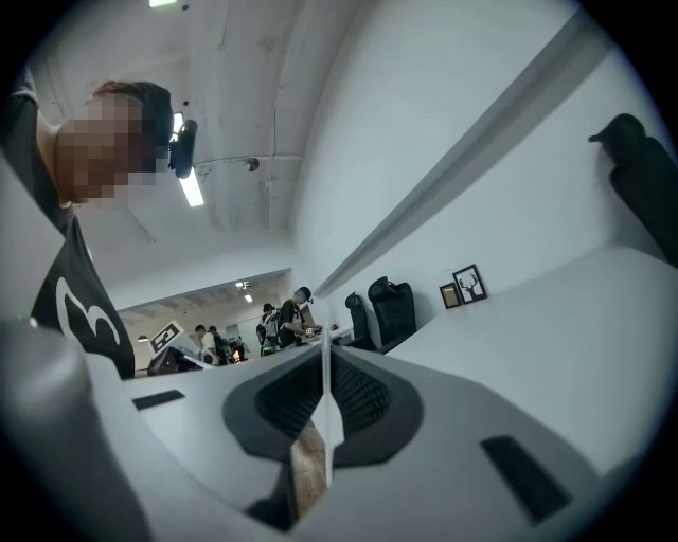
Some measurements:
* **closer one (the spot at (229, 307), the spot at (306, 250)):** The spot at (306, 250).
* **distance the spot at (229, 307) to the spot at (306, 250):** 3.37 m.
* **measured depth of the spot at (237, 305):** 4.22 m.
* **the spot at (232, 239) observed depth:** 2.64 m.
* **the spot at (213, 321) vs the spot at (232, 245) farther:** The spot at (213, 321).
* **camera range to the spot at (343, 250):** 1.56 m.
* **estimated 3D distance, the spot at (343, 250) to the spot at (232, 239):** 2.27 m.
